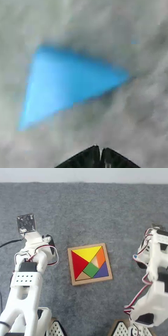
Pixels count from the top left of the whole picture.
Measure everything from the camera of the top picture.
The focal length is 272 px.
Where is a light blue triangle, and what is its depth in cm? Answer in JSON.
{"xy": [64, 83], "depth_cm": 11.2}
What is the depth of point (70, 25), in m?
0.100
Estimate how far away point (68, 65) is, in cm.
10.8
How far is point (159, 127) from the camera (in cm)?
12.1
